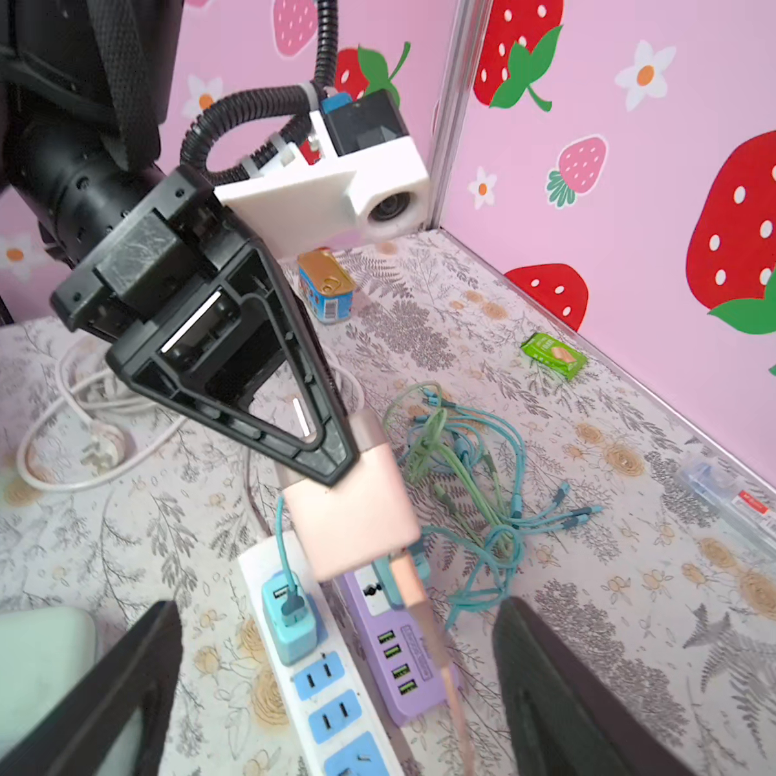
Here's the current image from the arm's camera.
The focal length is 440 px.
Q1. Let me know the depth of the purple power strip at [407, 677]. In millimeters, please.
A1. around 300 millimetres

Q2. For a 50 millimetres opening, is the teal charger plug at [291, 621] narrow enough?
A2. yes

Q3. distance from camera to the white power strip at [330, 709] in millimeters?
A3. around 287 millimetres

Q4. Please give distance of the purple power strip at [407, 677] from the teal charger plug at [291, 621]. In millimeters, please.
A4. around 96 millimetres

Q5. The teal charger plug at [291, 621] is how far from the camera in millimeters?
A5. around 273 millimetres

